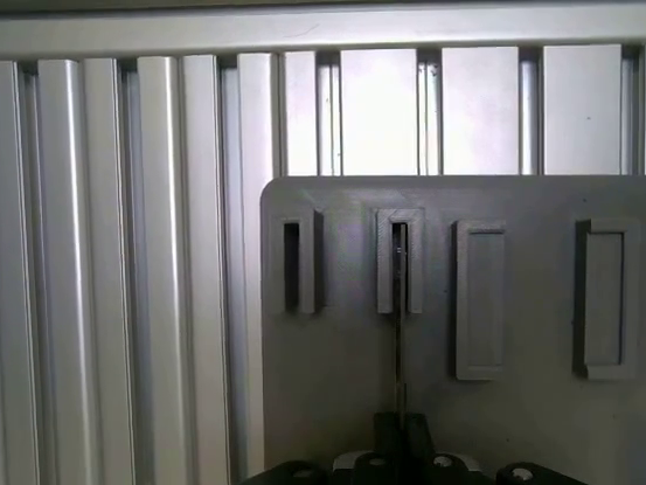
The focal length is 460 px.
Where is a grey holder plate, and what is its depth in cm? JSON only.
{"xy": [561, 355], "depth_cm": 17.5}
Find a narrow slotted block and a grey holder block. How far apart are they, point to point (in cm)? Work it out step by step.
Narrow slotted block: pixel (480, 240), depth ≈ 16.7 cm
Grey holder block: pixel (605, 316), depth ≈ 16.7 cm
Difference in the image plane ≈ 5.4 cm
Depth difference = 16.7 - 16.7 = 0.0 cm
Total distance = √(difference in the image plane² + depth difference²) = √(5.4² + 0.0²) = 5.4 cm
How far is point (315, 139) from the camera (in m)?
0.182
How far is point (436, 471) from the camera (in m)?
0.104
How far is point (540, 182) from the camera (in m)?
0.173
